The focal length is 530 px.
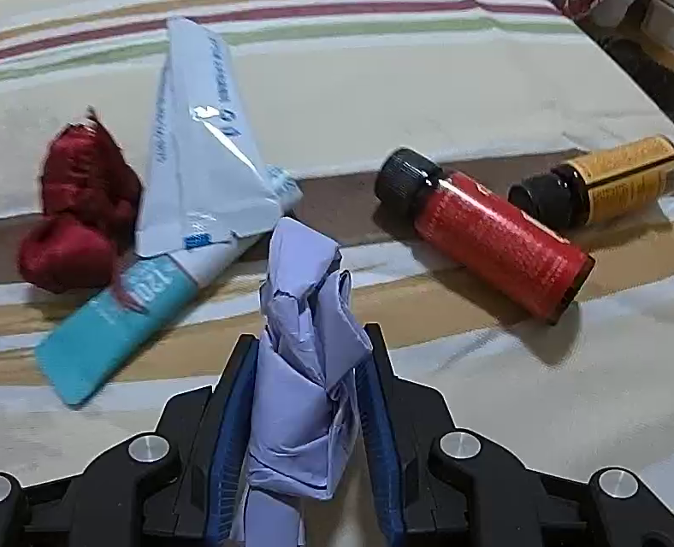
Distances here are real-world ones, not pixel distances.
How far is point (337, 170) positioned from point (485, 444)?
0.392 feet

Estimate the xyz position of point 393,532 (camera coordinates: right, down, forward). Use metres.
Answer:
(0.008, 0.037, 0.068)

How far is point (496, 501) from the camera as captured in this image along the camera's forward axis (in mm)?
67

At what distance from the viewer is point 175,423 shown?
86 mm

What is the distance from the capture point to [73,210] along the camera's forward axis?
0.140 meters

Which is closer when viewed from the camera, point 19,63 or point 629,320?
point 629,320

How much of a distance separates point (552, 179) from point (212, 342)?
0.116m

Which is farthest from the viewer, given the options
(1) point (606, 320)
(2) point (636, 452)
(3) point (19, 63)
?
(3) point (19, 63)

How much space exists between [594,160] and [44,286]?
179 mm

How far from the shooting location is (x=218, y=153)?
5.98 inches

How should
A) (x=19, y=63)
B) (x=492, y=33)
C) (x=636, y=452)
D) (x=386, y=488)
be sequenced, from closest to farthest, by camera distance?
1. (x=386, y=488)
2. (x=636, y=452)
3. (x=19, y=63)
4. (x=492, y=33)

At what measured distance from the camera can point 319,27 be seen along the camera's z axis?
230 millimetres

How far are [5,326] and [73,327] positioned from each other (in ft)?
0.085

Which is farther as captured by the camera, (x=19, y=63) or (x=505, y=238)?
(x=19, y=63)

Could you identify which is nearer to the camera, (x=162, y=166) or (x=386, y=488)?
(x=386, y=488)

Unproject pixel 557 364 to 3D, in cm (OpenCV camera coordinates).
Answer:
(6.4, 2.8, 14.3)

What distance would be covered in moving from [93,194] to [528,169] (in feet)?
0.494

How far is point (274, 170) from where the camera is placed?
6.28 inches

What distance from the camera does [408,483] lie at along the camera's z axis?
0.244 feet

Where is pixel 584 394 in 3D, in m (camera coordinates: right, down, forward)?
(0.072, 0.036, 0.138)

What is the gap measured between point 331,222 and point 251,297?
36 mm

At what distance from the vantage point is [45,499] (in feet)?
0.227

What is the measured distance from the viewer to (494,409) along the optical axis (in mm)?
135
